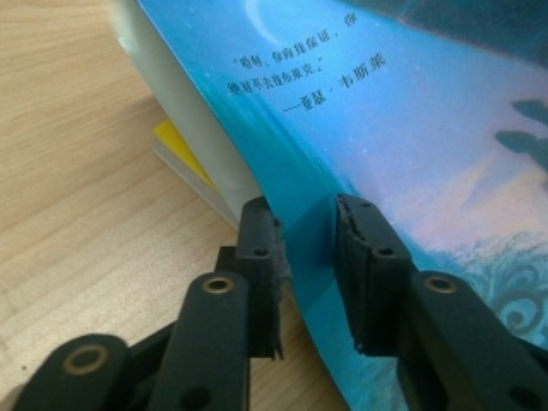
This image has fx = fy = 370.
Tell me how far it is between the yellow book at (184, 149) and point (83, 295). Approximately 6.7 centimetres
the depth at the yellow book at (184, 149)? Approximately 15.0 centimetres
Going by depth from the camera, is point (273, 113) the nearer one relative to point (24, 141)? Yes
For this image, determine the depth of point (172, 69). Approximately 11.7 centimetres
